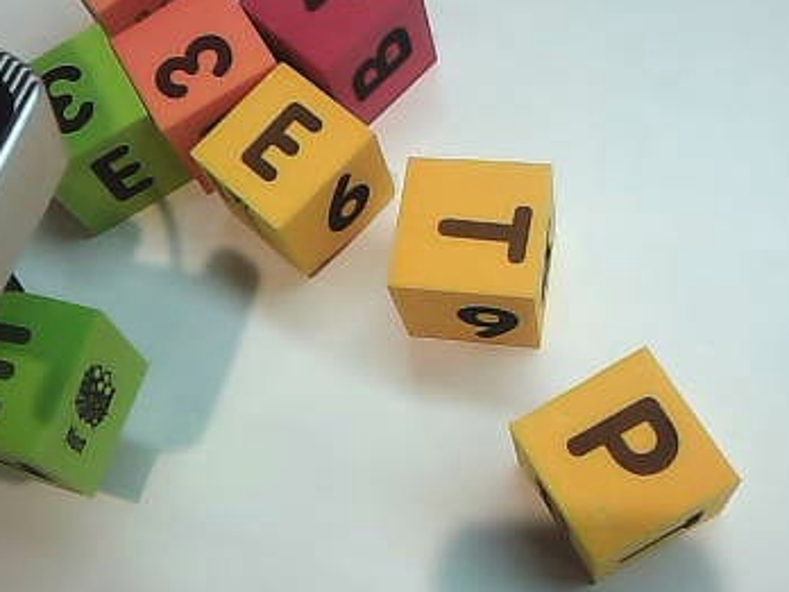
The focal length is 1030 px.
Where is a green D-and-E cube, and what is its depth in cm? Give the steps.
Position in the image: (121, 166)
Edge pixels: (45, 56), (137, 209)
Size in pixels = sqrt((137 - 45)^2 + (209 - 56)^2) = 179 px
True size: about 6.9 cm
Depth = focal length * true size / size in pixels = 1030 * 6.9 / 179 = 39.7 cm
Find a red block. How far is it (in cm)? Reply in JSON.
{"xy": [338, 7], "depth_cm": 38.8}
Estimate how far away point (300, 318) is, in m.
0.406
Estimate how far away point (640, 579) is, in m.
0.349
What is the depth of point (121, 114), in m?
0.392
